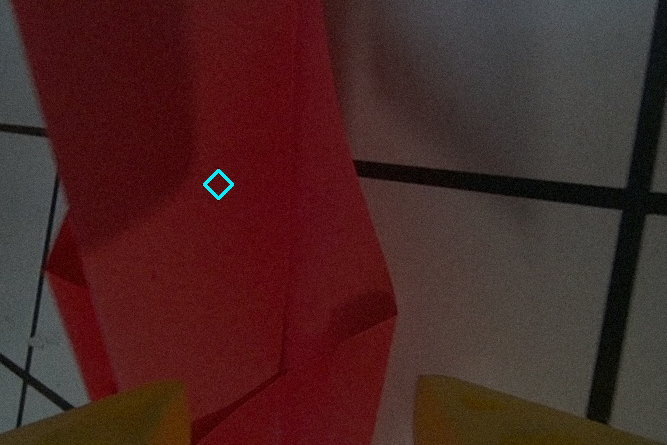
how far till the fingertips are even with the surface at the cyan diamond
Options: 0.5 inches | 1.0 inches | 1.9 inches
1.9 inches
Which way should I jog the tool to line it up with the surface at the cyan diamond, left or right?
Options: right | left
left
